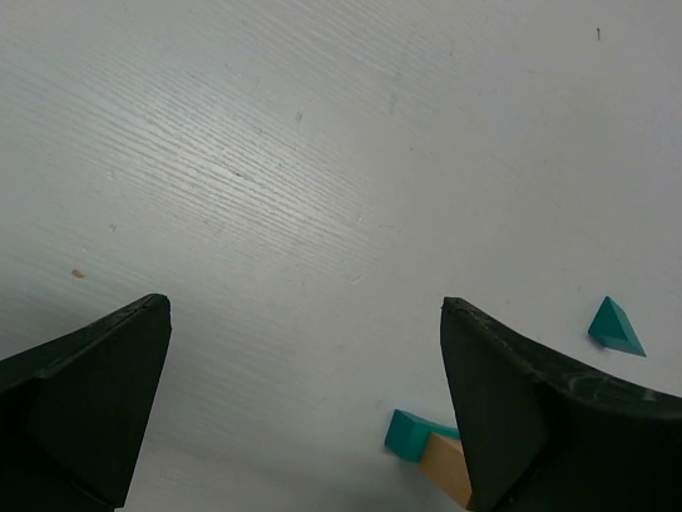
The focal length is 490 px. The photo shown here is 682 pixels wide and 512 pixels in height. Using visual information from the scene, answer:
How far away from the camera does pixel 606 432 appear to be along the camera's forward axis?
6.3cm

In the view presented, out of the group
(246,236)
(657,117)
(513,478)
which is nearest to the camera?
(513,478)

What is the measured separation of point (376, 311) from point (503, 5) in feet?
0.774

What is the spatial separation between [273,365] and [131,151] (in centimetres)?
14.7

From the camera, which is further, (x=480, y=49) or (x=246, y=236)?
(x=480, y=49)

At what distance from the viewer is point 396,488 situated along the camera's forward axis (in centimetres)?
33.4

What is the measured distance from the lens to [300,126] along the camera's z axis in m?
0.296

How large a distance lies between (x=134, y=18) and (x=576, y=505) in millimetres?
286

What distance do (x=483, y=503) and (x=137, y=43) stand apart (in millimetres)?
266

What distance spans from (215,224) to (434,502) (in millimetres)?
244

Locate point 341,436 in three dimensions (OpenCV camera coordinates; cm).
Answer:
(0.0, 11.5, 31.6)

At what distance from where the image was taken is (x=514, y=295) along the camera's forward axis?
14.44 inches

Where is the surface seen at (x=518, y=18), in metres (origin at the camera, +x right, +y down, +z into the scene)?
(0.128, -0.172, 0.357)

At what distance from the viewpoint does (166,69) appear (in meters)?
0.265

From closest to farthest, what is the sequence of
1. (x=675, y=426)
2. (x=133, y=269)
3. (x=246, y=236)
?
(x=675, y=426), (x=133, y=269), (x=246, y=236)

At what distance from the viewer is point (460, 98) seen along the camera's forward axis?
341 millimetres

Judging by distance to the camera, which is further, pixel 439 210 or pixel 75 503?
pixel 439 210

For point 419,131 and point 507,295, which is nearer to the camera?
point 419,131

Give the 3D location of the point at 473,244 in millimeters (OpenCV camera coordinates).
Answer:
(93, -8, 350)

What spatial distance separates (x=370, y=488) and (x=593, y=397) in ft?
0.934

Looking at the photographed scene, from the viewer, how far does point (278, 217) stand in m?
0.294

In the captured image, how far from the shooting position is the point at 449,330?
0.457ft

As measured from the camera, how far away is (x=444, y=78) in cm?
33.5
